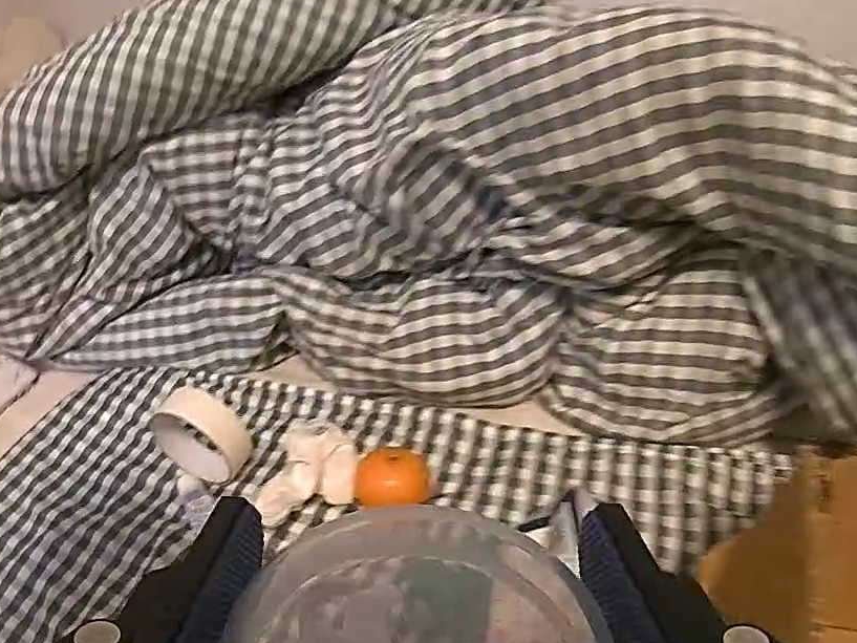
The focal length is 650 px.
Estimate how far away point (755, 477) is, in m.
0.441
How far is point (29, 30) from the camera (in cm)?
135.6
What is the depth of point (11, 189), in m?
0.516
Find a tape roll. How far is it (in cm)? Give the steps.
Position in the image: (221, 436)
Edges: (160, 402), (241, 467)
Size in the image = sqrt((241 - 160)^2 + (467 - 402)^2) = 104 px
Real size ≈ 8.0 cm
Depth = focal length * real size / size in the image = 650 * 8.0 / 104 = 50.0 cm
